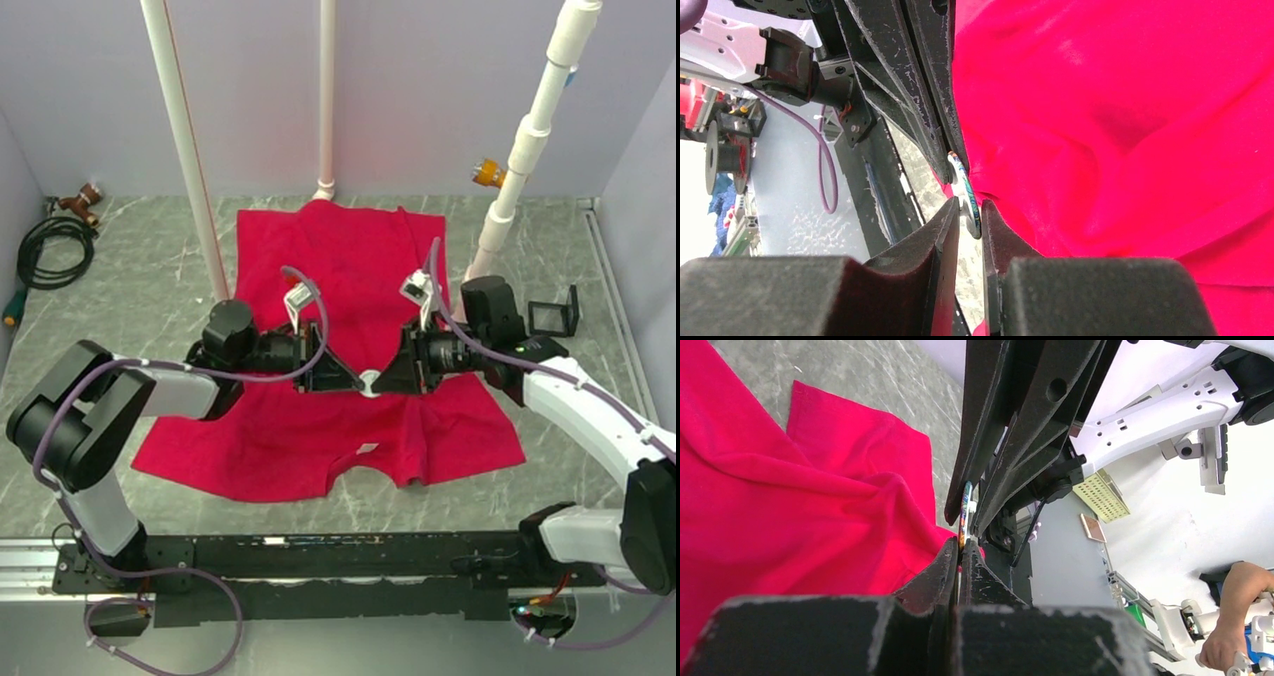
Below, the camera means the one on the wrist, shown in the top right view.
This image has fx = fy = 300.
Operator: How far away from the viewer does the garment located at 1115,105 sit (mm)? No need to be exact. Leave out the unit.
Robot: 252
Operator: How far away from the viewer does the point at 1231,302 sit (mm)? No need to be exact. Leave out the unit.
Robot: 195
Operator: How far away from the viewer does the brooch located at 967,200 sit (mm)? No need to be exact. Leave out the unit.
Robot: 136
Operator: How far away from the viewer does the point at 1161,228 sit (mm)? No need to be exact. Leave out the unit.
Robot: 202
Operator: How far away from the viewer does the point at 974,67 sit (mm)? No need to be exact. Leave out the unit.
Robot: 337
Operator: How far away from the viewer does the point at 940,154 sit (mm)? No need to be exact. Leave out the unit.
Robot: 145
